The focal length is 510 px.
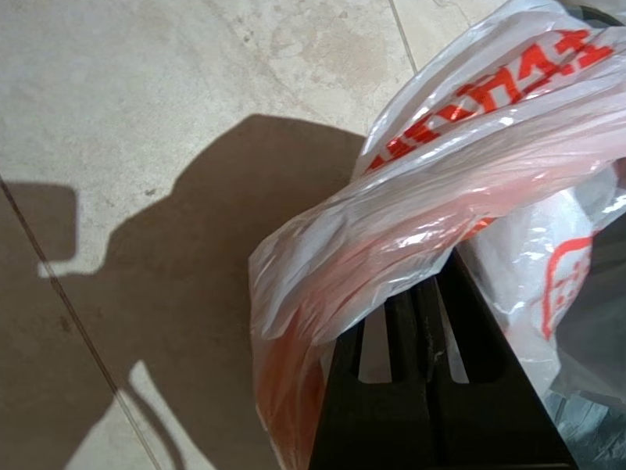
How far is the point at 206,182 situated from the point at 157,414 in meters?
0.17

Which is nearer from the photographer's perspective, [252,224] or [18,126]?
[18,126]

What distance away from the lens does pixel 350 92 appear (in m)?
0.40

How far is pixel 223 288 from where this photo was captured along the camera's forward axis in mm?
371

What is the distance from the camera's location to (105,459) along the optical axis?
0.35m

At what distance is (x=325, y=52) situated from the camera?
388 millimetres

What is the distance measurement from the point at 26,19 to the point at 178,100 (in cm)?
9.5

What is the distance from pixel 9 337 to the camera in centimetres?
33.0

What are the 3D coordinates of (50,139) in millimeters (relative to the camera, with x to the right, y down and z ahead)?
(-163, -59, 332)

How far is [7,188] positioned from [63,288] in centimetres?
6.9

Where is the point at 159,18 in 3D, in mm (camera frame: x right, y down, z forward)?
(-101, -143, 350)

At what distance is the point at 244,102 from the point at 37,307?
19.1cm

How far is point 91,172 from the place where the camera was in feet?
1.12

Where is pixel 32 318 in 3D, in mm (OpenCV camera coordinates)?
(-176, 53, 333)

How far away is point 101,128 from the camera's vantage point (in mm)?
342

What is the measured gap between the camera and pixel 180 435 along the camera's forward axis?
363 mm

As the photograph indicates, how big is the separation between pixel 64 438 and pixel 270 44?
0.991ft

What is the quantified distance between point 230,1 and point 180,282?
7.84 inches

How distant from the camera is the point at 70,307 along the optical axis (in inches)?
13.41
